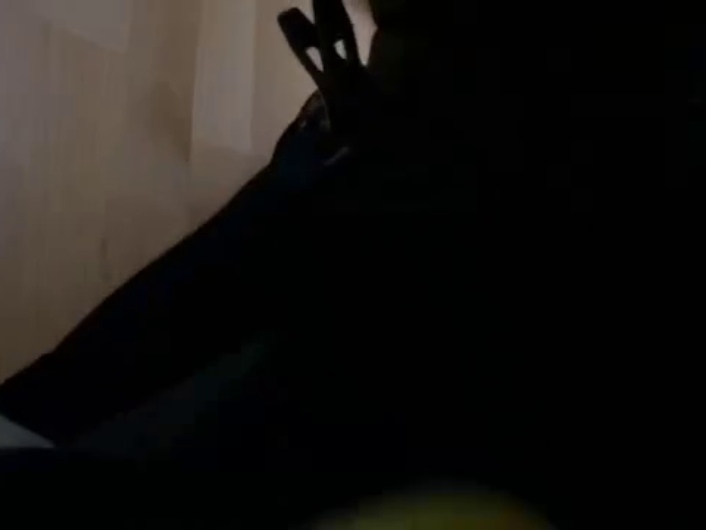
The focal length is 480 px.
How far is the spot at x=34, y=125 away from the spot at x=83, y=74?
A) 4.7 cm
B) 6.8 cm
A) 4.7 cm
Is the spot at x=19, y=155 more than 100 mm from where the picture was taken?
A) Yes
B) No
A) Yes
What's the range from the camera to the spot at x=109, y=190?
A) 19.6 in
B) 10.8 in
B) 10.8 in
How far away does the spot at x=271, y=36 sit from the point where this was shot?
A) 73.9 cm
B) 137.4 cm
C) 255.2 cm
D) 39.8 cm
D) 39.8 cm
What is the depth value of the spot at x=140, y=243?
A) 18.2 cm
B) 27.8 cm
B) 27.8 cm
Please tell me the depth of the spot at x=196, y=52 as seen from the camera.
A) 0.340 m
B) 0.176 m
A) 0.340 m
